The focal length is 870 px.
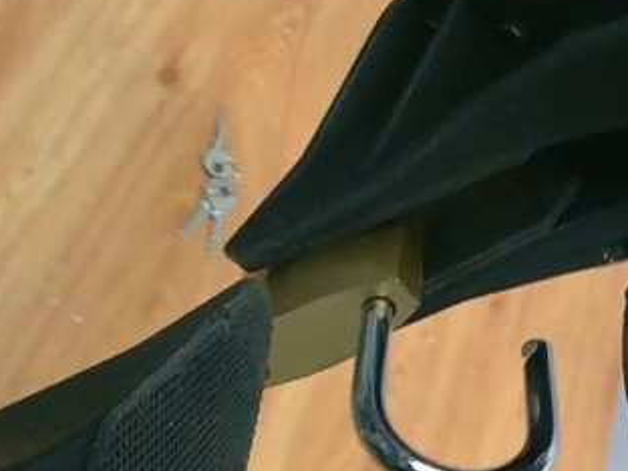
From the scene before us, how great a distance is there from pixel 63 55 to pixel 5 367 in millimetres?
153

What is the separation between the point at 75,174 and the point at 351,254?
29.7 cm

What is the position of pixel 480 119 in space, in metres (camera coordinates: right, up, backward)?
(0.032, 0.022, -0.164)

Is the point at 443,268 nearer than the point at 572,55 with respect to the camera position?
No

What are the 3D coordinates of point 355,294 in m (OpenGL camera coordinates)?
(0.009, -0.012, -0.182)

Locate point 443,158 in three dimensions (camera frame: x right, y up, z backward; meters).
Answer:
(0.026, 0.015, -0.171)

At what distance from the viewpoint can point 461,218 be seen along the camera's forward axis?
0.618 ft

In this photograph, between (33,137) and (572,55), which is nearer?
(572,55)

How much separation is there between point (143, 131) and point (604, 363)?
55.6 centimetres

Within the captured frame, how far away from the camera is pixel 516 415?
722 millimetres

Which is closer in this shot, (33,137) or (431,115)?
(431,115)

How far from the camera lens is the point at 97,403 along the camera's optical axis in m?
0.10

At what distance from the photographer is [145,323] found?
477 millimetres

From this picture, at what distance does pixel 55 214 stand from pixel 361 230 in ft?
0.95

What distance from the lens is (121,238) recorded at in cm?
47.1

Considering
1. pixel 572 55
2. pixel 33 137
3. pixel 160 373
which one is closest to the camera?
pixel 160 373

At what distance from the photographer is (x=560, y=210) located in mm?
175

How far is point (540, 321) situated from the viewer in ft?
2.51

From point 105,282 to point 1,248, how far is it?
5.5cm

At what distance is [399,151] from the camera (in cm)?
18.7

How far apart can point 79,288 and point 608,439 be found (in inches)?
23.20

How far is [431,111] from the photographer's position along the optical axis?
0.618 ft

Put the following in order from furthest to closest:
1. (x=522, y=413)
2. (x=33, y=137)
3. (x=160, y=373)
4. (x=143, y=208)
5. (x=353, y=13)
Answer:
(x=522, y=413) → (x=353, y=13) → (x=143, y=208) → (x=33, y=137) → (x=160, y=373)
